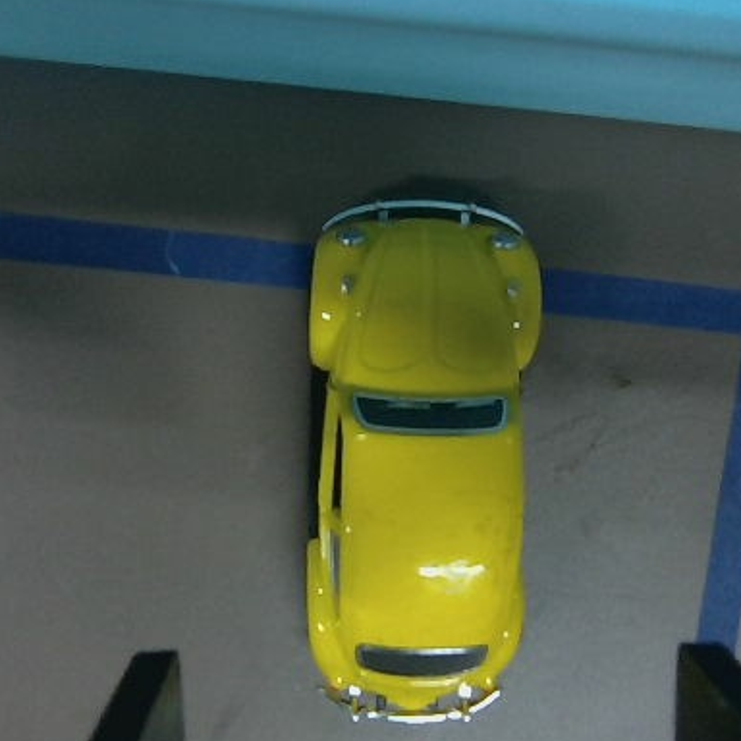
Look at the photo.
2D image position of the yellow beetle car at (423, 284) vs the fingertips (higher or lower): Higher.
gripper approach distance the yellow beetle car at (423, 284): 2.4 cm.
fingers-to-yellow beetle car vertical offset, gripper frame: Up: 7.0 cm.
